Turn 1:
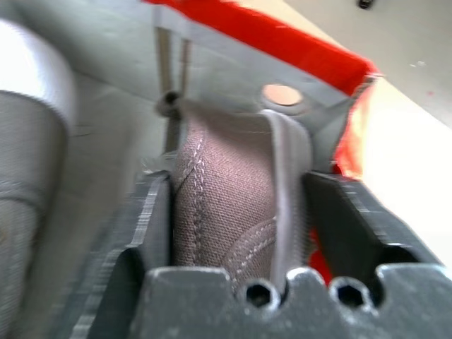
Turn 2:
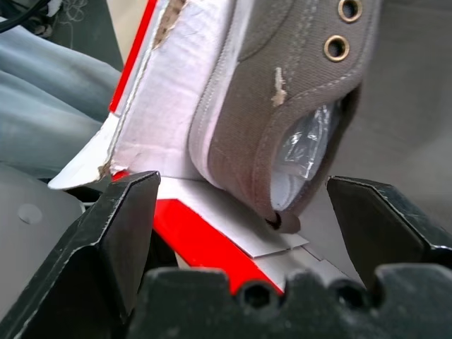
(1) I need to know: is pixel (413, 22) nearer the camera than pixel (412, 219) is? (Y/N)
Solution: N
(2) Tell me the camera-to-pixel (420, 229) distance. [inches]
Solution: 2.4 inches
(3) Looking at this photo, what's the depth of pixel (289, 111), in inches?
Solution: 4.7 inches
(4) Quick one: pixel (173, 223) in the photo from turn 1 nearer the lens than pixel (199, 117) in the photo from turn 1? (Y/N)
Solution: Y
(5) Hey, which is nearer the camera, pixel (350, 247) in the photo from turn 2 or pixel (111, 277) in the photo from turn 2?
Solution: Pixel (111, 277) in the photo from turn 2
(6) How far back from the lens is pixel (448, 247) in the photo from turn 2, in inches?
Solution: 2.2 inches
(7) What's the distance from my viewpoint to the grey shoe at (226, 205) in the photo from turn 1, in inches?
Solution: 3.4 inches
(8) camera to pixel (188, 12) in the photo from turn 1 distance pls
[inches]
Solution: 3.7 inches
